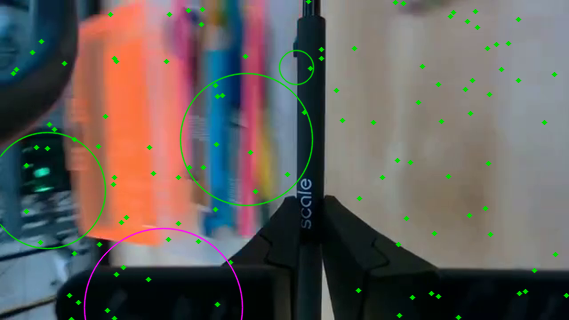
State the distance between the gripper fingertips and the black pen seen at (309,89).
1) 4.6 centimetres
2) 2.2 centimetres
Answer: 1
